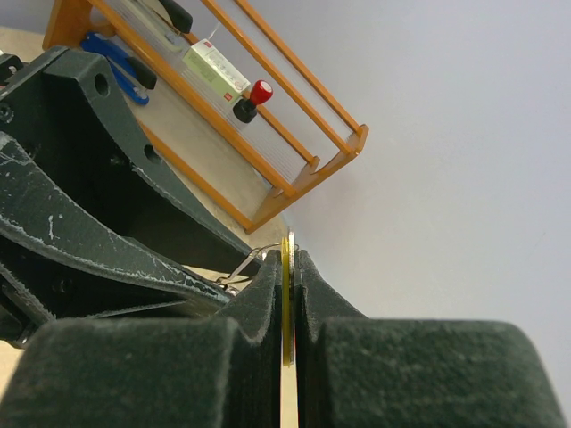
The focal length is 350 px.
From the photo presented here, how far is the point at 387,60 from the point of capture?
0.658m

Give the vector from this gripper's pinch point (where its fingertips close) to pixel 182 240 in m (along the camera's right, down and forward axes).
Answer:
(-0.051, -0.006, 0.017)

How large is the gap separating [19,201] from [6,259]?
2.3cm

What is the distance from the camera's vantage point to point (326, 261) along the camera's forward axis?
820 millimetres

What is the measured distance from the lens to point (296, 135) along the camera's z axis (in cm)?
78.6

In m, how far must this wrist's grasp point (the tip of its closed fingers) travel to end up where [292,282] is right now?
0.043

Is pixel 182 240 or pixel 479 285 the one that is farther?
pixel 479 285

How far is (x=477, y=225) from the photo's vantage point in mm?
617

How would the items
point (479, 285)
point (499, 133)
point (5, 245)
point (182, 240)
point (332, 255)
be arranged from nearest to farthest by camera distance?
point (5, 245)
point (182, 240)
point (499, 133)
point (479, 285)
point (332, 255)

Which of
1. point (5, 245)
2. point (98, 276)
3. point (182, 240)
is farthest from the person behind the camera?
point (182, 240)

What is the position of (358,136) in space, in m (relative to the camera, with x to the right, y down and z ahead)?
(0.112, -0.137, 0.587)

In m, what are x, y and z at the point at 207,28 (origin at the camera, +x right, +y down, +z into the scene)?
(-0.171, -0.387, 0.708)

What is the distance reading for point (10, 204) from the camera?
3.60 inches

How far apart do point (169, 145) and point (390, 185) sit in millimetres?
448

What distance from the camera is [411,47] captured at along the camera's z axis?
629 millimetres

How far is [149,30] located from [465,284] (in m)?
0.715

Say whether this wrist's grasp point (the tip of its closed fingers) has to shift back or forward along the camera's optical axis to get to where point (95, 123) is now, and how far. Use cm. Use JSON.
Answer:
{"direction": "back", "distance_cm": 2.5}

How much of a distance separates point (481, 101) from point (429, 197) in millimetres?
184

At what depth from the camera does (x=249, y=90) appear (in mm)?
664

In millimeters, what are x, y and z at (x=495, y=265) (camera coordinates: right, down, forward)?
(359, 82, 611)

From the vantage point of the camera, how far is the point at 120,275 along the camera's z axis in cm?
11.9

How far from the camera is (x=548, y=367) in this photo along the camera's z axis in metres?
0.588

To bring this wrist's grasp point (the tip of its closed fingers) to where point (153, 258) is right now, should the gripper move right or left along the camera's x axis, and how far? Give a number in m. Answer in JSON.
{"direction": "left", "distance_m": 0.051}

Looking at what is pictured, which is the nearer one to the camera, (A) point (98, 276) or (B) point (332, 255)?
(A) point (98, 276)

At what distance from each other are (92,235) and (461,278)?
0.666 metres

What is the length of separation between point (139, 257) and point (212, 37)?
29.38 inches

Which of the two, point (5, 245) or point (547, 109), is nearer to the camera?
point (5, 245)
